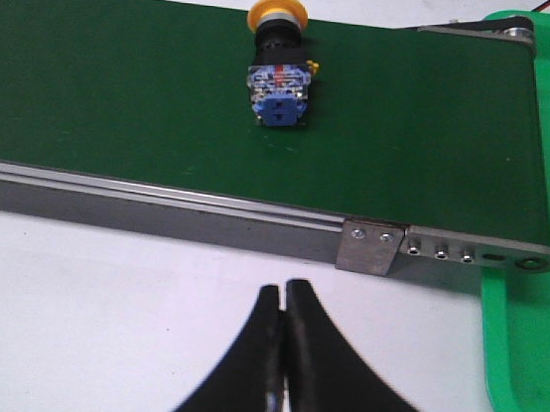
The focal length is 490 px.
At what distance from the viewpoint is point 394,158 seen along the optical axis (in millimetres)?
285

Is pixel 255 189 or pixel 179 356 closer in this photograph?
pixel 255 189

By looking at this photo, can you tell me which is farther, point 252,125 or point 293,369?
point 252,125

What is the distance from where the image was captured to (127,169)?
283 millimetres

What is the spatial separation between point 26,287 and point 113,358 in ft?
0.257

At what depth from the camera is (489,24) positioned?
33.9 cm

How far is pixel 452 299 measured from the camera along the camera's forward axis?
0.317 meters

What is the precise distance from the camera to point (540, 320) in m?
0.307

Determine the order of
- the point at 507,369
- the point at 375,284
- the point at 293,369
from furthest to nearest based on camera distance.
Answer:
the point at 375,284 → the point at 507,369 → the point at 293,369

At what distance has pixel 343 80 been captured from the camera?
312mm

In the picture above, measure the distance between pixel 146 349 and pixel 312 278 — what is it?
11.3 centimetres

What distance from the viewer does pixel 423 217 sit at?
266 millimetres

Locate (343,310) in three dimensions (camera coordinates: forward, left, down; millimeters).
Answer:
(316, -44, 67)

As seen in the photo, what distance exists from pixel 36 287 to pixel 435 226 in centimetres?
25.3

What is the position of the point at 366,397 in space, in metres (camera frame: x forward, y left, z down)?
(0.069, -0.013, 0.026)

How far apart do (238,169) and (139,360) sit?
0.432 feet

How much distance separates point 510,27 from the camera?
1.097 ft

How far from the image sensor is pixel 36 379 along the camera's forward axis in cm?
29.9

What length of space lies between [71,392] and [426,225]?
22.6cm

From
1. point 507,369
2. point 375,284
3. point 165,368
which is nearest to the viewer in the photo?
point 507,369

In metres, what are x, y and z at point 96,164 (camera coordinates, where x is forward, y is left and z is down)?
(0.285, 0.103, -0.024)

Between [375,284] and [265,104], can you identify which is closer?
[265,104]

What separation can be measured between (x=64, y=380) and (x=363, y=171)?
0.216 metres
